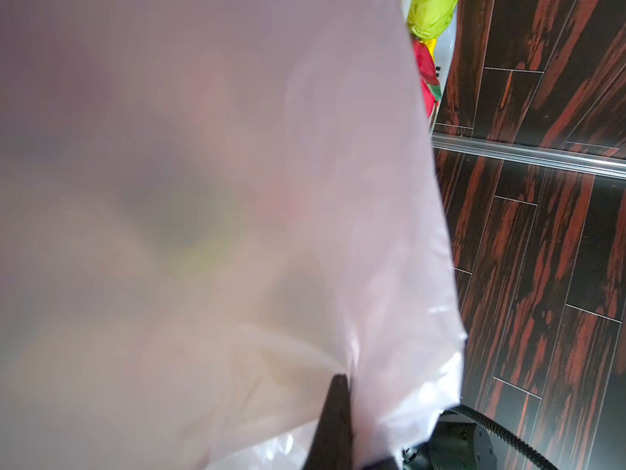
Q: How far is the spot at pixel column 375, row 429 from where the picture was taken in cm? Return JSON.
A: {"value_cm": 6.9}
Q: How far is the spot at pixel column 524, row 186 from where the picture was taken in cm? Return JSON.
A: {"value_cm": 67.3}
Q: How far is the spot at pixel column 623, row 98 from where the picture was taken in cm? Return JSON.
A: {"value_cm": 42.7}
Q: How far is the spot at pixel column 612, row 436 from where the picture was taken in cm? Return JSON.
A: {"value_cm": 49.7}
Q: How far is the spot at pixel column 318, row 443 from where the picture was taken in cm? Return JSON.
A: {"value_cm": 6.0}
